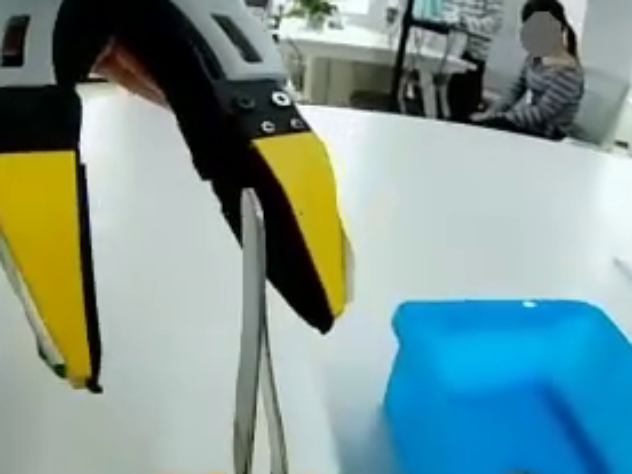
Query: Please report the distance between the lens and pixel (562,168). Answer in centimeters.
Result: About 66.6 cm from the camera.
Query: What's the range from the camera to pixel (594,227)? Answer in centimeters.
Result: I'd say 47.2 cm.
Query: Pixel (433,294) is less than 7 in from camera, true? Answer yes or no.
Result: No.
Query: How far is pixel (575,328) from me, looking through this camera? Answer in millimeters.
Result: Looks like 225 mm.
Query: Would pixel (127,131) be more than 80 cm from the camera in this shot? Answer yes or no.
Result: No.
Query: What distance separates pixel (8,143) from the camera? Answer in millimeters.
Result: I'd estimate 85 mm.
